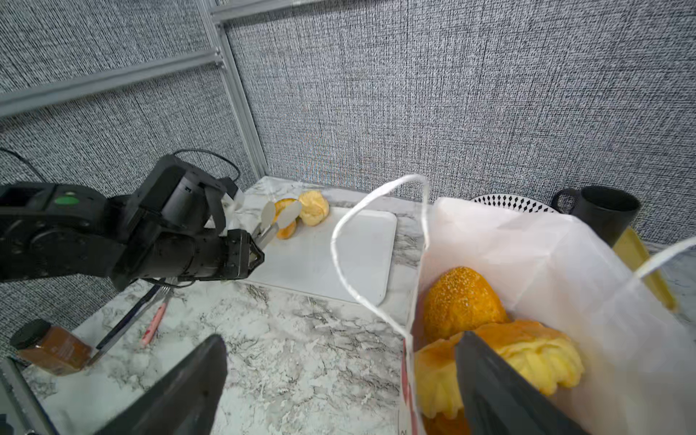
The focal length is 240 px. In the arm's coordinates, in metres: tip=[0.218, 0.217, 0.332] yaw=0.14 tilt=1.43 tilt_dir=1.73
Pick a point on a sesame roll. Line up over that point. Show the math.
Sesame roll: pixel (460, 301)
Spot straight below the gripper: below the image
Error right in the image: about 0.111 m
Error up in the image: about 0.118 m
Image right, in the arm's axes = (cos(yaw), sin(yaw)) = (cos(0.14), sin(0.14)) = (0.990, 0.140)
Image up, in the arm's axes = (-sin(yaw), cos(yaw)) = (-0.140, 0.990)
Move = error right * image right + error up * image up = 0.111 * (0.990, 0.140) + 0.118 * (-0.140, 0.990) = (0.093, 0.132) m
New position = tip + move = (0.218, 0.217) + (0.093, 0.132) = (0.311, 0.349) m
Length of the move = sqrt(0.093^2 + 0.132^2) = 0.161 m
Lined up to begin with (within 0.02 m)? 0.161 >= 0.02, so no
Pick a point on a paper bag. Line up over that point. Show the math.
Paper bag: pixel (564, 271)
Spot straight below the gripper: below the image
Error right in the image: about 0.186 m
Error up in the image: about 0.100 m
Image right, in the arm's axes = (cos(yaw), sin(yaw)) = (cos(0.14), sin(0.14)) = (0.990, 0.140)
Image up, in the arm's axes = (-sin(yaw), cos(yaw)) = (-0.140, 0.990)
Move = error right * image right + error up * image up = 0.186 * (0.990, 0.140) + 0.100 * (-0.140, 0.990) = (0.170, 0.125) m
New position = tip + move = (0.218, 0.217) + (0.170, 0.125) = (0.388, 0.342) m
Length of the move = sqrt(0.170^2 + 0.125^2) = 0.211 m
Lined up to begin with (within 0.02 m)? 0.211 >= 0.02, so no
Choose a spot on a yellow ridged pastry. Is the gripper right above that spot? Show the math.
Yellow ridged pastry: pixel (538, 358)
Spot straight below the gripper: below the image
Error right in the image: about 0.136 m
Error up in the image: about 0.045 m
Image right, in the arm's axes = (cos(yaw), sin(yaw)) = (cos(0.14), sin(0.14)) = (0.990, 0.140)
Image up, in the arm's axes = (-sin(yaw), cos(yaw)) = (-0.140, 0.990)
Move = error right * image right + error up * image up = 0.136 * (0.990, 0.140) + 0.045 * (-0.140, 0.990) = (0.128, 0.064) m
New position = tip + move = (0.218, 0.217) + (0.128, 0.064) = (0.346, 0.281) m
Length of the move = sqrt(0.128^2 + 0.064^2) = 0.143 m
Lined up (within 0.02 m)? 0.143 >= 0.02, so no
